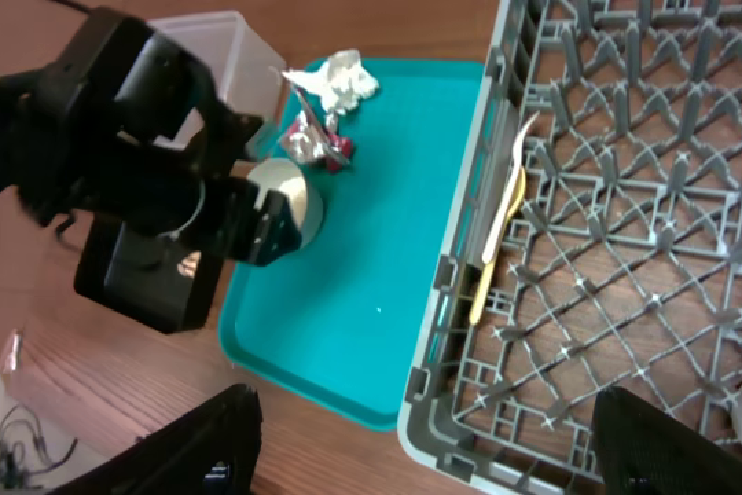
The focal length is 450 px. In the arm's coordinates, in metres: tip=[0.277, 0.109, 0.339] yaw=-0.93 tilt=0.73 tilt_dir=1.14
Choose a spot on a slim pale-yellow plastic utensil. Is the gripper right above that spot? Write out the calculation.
Slim pale-yellow plastic utensil: at (482, 286)
Going straight down, the gripper lands at: (575, 353)
Offset right in the image ≈ -0.080 m
Offset up in the image ≈ 0.061 m
Image right, in the arm's axes = (cos(yaw), sin(yaw)) = (cos(-0.93), sin(-0.93)) = (0.598, -0.802)
Image up, in the arm's axes = (-sin(yaw), cos(yaw)) = (0.802, 0.598)
Move = offset right · image right + offset up · image up = -0.080 · (0.598, -0.802) + 0.061 · (0.802, 0.598) = (0.001, 0.101) m
New position = tip + move = (0.277, 0.109) + (0.001, 0.101) = (0.278, 0.210) m
Length of the move = √(0.001² + 0.101²) = 0.101 m
Lined up (within 0.02 m)? 0.101 ≥ 0.02, so no
